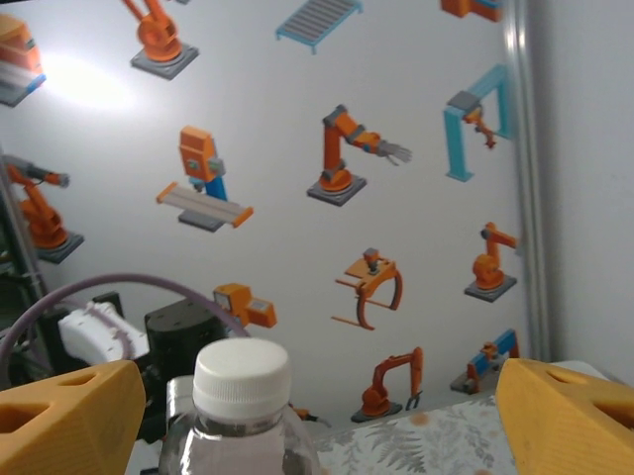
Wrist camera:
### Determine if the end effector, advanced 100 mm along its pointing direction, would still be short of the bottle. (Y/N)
N

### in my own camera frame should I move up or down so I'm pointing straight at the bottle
down

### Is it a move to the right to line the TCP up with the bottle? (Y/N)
N

